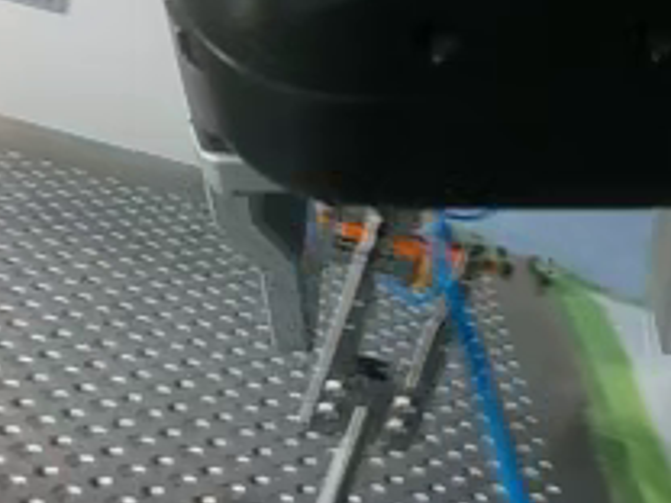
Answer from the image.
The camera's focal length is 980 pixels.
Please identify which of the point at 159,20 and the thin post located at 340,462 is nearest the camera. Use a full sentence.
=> Depth-wise, of the point at 159,20 and the thin post located at 340,462, the nearer is the thin post located at 340,462.
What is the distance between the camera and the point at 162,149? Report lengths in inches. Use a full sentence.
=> The point at 162,149 is at a depth of 46.5 inches.
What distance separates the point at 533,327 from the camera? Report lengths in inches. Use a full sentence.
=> The estimated depth of the point at 533,327 from the camera is 24.8 inches.
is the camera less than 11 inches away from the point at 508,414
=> No.
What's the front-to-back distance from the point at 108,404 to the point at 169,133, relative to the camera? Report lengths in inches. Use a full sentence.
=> Behind the point at 108,404, at a greater camera distance, sits the point at 169,133, by 29.2 inches.
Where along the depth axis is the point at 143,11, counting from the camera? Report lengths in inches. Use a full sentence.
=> Measured from the camera, the point at 143,11 is 44.0 inches away.
